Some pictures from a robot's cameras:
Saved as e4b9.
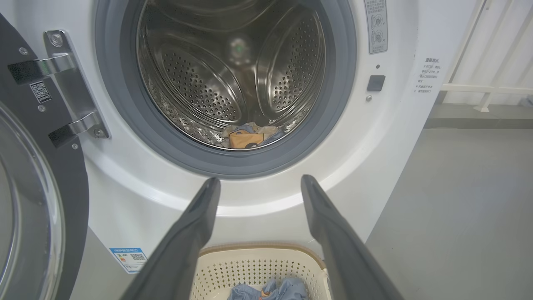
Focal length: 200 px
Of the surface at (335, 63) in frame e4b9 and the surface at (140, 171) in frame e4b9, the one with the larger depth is the surface at (140, 171) in frame e4b9.
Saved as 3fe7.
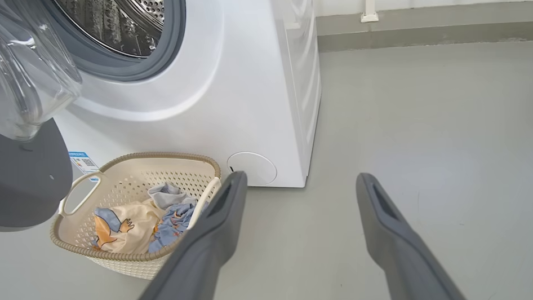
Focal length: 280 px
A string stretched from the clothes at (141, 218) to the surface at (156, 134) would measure 164 mm.
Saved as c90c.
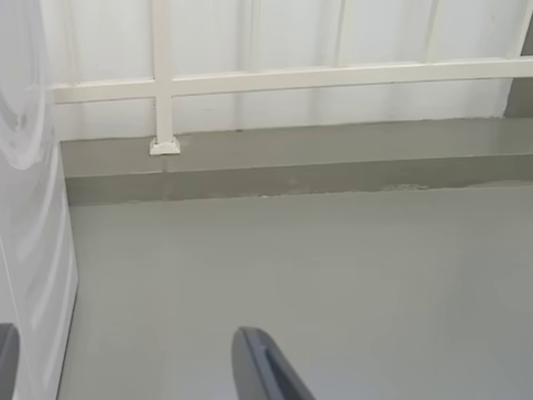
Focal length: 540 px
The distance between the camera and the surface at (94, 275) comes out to 934 mm.
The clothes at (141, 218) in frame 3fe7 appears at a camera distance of 569 mm.
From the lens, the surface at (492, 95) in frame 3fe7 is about 704 mm away.
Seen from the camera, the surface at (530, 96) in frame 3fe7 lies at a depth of 669 mm.
